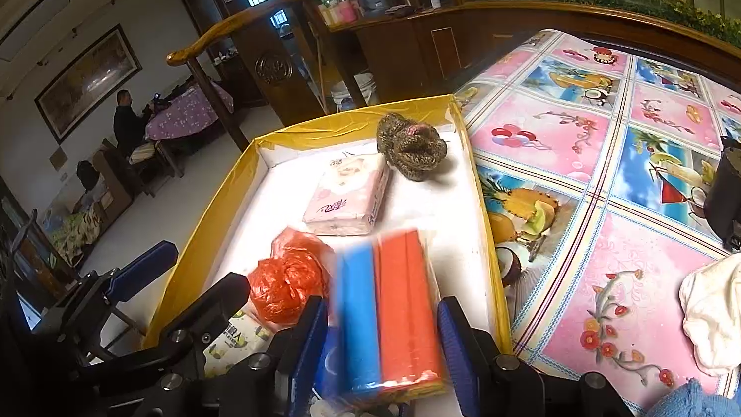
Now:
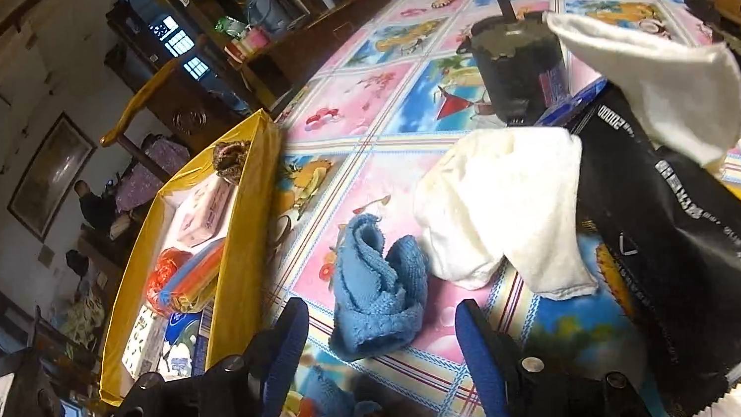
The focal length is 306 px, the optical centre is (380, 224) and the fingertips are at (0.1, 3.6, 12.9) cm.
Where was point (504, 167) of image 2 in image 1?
out of view
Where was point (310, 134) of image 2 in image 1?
[505, 150]
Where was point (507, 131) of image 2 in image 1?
out of view
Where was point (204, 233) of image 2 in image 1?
[359, 227]
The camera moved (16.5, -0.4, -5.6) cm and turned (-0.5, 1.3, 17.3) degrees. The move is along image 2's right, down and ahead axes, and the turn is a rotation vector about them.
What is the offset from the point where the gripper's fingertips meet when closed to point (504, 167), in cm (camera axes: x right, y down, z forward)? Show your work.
Match in image 1: out of view, so can't triangulate
Estimated depth ~ 11.8 cm
Right of the camera ~ 5.1 cm
Down from the camera ~ -2.4 cm
Offset = (right, down, depth) - fingertips = (5.1, -2.4, 11.8) - (0.1, 3.6, 12.9) = (5.0, -6.0, -1.1) cm
Between the fingers? no
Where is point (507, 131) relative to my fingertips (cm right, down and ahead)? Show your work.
Match in image 1: out of view, so can't triangulate
Estimated depth ~ 12.1 cm
Right of the camera ~ 5.6 cm
Down from the camera ~ -4.1 cm
Offset = (right, down, depth) - fingertips = (5.6, -4.1, 12.1) - (0.1, 3.6, 12.9) = (5.5, -7.7, -0.8) cm
Between the fingers? no
